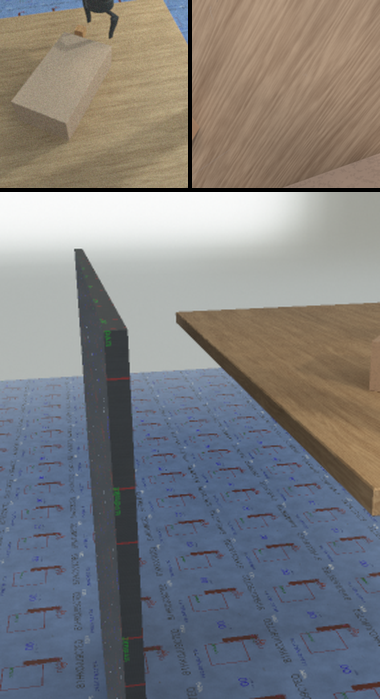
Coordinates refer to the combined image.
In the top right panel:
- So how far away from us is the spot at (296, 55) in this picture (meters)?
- 0.134 m.
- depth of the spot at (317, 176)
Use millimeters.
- 165 mm.
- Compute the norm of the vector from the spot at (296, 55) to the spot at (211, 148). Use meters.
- 0.081 m.
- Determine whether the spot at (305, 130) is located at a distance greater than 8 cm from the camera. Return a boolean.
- True
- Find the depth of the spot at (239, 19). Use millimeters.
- 127 mm.
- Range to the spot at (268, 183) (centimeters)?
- 16.9 cm.
